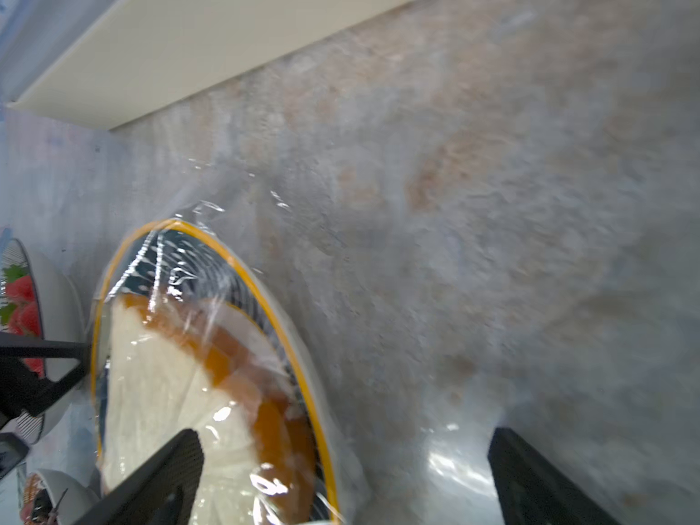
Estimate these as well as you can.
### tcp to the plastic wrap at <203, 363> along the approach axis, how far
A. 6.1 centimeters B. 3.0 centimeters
B.

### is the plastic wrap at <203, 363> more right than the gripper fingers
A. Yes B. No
B.

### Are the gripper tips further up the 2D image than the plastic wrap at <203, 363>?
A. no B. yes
A.

